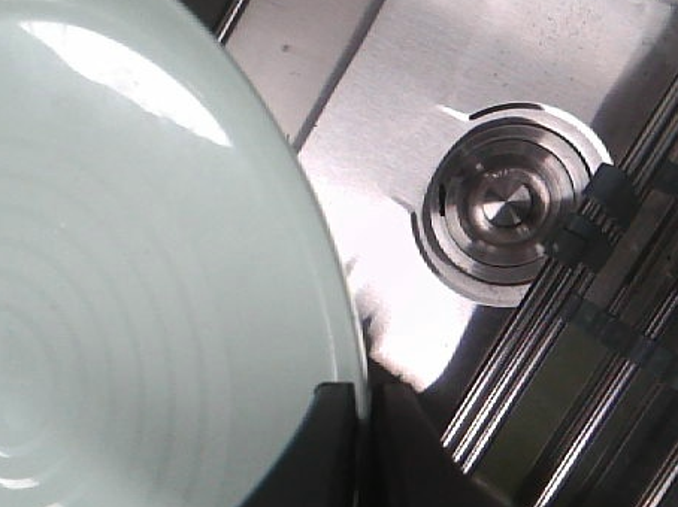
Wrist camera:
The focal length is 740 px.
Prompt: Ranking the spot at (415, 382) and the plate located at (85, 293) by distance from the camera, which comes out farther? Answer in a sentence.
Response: Between the spot at (415, 382) and the plate located at (85, 293), the one lying at greater depth is the spot at (415, 382).

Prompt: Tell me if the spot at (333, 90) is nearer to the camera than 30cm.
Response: No

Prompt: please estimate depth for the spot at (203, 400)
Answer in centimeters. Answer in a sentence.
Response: Measured from the camera, the spot at (203, 400) is 16.1cm away.

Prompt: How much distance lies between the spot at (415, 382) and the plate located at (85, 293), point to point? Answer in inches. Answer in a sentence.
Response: A string stretched from the spot at (415, 382) to the plate located at (85, 293) would measure 14.1in.

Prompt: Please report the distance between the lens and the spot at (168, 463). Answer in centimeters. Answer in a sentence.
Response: The spot at (168, 463) has a depth from the camera of 16.5cm.

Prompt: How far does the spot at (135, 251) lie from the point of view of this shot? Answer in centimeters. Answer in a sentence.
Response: From the viewpoint of this photo, the spot at (135, 251) is 16.3cm away.

